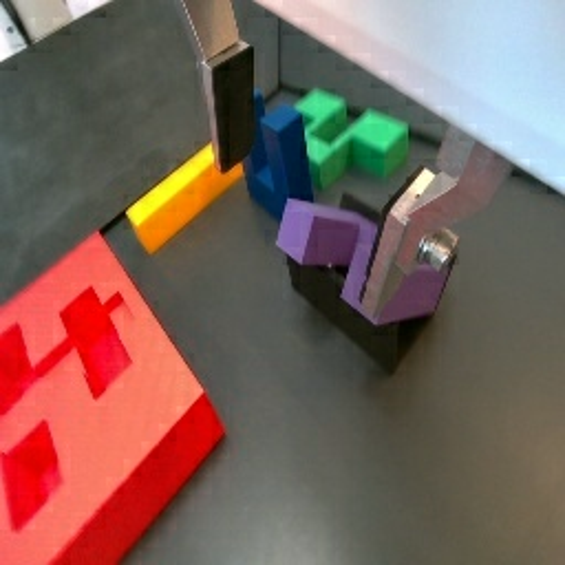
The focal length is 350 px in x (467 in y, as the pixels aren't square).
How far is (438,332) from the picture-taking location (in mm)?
289

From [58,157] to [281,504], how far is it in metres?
0.445

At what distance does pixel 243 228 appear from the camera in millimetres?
419

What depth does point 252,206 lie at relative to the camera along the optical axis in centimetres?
43.9

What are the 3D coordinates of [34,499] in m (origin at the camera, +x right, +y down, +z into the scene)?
(-0.186, 0.124, 0.263)

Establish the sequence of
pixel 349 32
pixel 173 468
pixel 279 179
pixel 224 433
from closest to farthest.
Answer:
pixel 349 32 → pixel 173 468 → pixel 224 433 → pixel 279 179

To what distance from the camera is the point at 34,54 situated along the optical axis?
0.464m

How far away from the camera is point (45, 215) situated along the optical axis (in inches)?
17.85

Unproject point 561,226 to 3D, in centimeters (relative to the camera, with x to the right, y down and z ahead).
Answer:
(26.5, -4.1, 31.8)

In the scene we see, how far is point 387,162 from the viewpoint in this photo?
0.402 meters

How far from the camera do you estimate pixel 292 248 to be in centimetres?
26.9

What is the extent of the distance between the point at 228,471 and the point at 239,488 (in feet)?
0.046

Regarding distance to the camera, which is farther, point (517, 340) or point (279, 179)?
point (279, 179)

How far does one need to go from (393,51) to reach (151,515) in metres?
0.270

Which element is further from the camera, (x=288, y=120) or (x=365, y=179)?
(x=365, y=179)

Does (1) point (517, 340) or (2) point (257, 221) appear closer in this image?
(1) point (517, 340)

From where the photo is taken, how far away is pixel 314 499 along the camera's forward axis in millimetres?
241

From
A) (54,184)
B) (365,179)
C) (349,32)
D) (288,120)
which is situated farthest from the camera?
(54,184)

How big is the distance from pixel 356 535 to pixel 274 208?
26.7cm

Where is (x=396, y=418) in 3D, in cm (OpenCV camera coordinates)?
(9.0, 7.5, 25.9)

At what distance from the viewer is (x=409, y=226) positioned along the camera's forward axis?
0.097 meters

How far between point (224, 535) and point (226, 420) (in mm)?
67

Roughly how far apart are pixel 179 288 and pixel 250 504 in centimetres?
20.2
